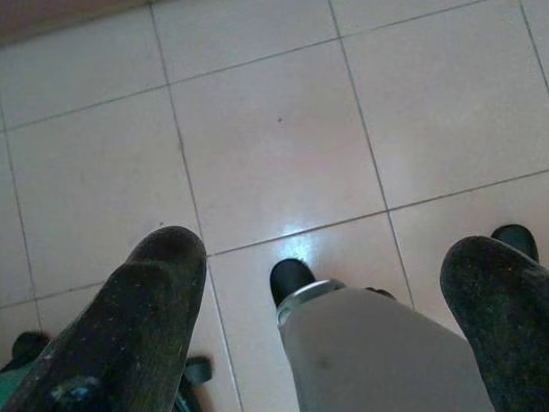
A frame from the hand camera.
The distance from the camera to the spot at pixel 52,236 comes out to 27.4 in.
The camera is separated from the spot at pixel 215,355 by 25.2 in.
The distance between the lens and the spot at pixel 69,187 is 27.5 in.
